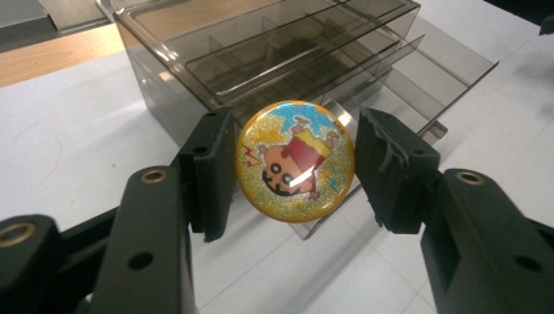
Input: So how far away from us is the round badge at (295,160) in this picture?
Output: 9.2 centimetres.
Input: I need to know which of the surface at (63,30) and the surface at (209,216) is farther from the camera.
Output: The surface at (63,30).
Input: farther from camera: the surface at (22,29) or the surface at (331,270)?
Output: The surface at (22,29).
